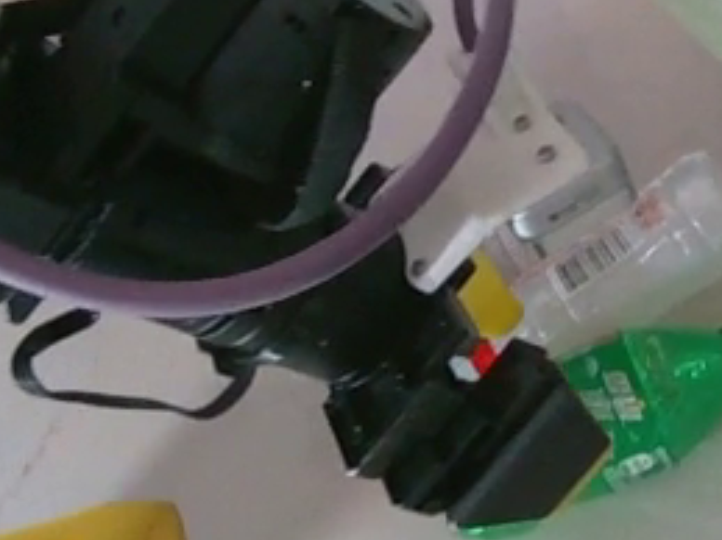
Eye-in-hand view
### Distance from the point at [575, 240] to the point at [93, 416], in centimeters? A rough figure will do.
33

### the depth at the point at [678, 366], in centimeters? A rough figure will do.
44

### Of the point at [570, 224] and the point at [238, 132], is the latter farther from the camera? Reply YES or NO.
NO

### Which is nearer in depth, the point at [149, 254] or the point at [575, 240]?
point at [149, 254]

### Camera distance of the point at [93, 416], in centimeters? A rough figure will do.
68

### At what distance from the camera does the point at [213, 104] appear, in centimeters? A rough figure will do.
28

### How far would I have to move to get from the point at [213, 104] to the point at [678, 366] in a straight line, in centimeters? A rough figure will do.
24

